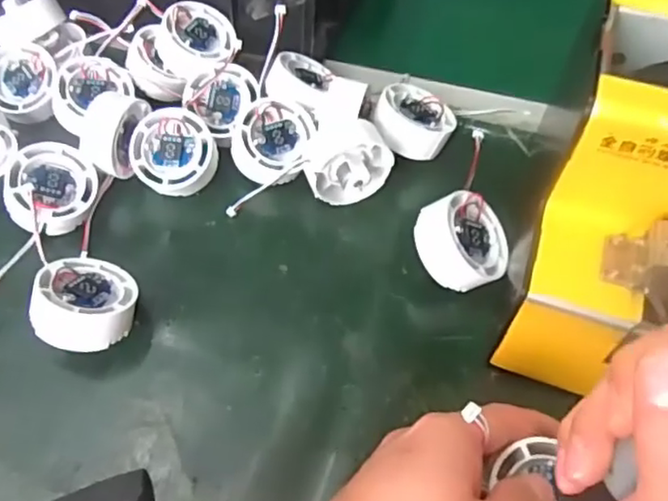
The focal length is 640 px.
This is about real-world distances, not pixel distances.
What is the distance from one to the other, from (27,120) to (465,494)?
0.391 m

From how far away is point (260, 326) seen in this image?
1.210 feet

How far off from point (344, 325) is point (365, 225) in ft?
0.259

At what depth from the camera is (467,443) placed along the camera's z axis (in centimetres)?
26.2

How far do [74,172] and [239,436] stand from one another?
0.197m

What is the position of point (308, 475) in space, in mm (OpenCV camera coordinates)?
(-13, 109, 315)

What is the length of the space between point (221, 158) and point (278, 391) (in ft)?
0.556

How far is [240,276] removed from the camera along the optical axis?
387mm

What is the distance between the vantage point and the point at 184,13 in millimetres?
446

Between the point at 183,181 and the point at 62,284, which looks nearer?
the point at 62,284

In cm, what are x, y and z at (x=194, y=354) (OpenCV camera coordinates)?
(-7.8, 5.8, 35.5)

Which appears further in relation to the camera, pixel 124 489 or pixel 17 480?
pixel 17 480

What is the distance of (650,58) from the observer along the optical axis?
33.7 centimetres

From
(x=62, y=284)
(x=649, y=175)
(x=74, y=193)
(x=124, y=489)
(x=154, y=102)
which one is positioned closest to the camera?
(x=124, y=489)

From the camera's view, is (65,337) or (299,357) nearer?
(65,337)

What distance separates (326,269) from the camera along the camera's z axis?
1.294 feet

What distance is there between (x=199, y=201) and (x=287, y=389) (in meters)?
0.148

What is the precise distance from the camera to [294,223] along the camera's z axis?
41.7 cm

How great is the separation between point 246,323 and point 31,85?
246 millimetres

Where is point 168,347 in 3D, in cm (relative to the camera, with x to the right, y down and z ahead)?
(-9.3, 5.5, 35.6)

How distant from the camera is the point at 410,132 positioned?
0.422 meters

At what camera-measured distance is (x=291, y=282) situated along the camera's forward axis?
388 mm

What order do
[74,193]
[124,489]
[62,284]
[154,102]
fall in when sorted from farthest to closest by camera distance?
1. [154,102]
2. [74,193]
3. [62,284]
4. [124,489]
